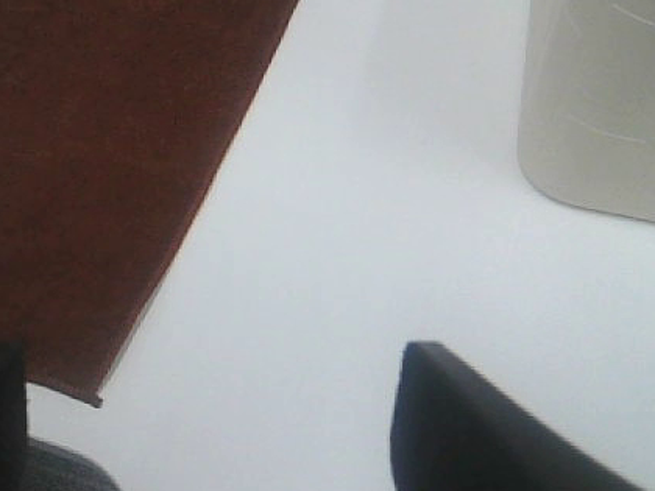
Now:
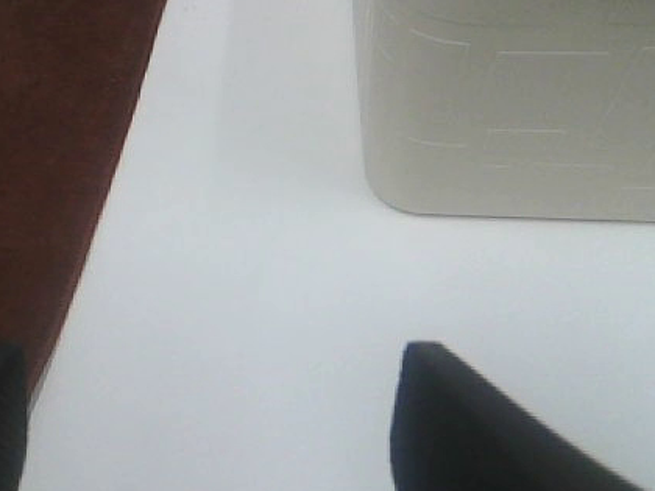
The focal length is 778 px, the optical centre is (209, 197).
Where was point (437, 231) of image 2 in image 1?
[585, 225]
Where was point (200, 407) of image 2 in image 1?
[301, 360]
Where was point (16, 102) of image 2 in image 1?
[161, 19]
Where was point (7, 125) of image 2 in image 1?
[149, 42]
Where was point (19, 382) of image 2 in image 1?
on the gripper
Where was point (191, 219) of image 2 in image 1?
[320, 167]
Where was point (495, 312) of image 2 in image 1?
[635, 323]
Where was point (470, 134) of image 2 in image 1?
[651, 129]
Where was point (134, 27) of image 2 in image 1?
out of view
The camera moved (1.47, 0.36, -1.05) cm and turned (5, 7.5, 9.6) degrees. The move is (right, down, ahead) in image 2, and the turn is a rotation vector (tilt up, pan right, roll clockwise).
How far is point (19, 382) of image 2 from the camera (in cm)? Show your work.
In image 1: it moves with the camera, so can't triangulate
Depth by eye ≈ 11.4 cm
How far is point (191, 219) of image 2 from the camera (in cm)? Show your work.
In image 1: (320, 167)
Lens distortion: small
With the camera's turn undone = (320, 167) rotated by (-5, -7.5, -9.6) degrees = (217, 225)
Disparity in x = 217 − 191 = 26 px
Pixels from centre = 217 − 209 = 8 px
Depth = (focal length × move right − pixels from centre × move ahead) ÷ disparity = (778 × 1.47 − 8 × (-1.05)) ÷ 26 = (1143.66 − (-8.4)) ÷ 26 = 1152.06 ÷ 26 = 44.3 cm
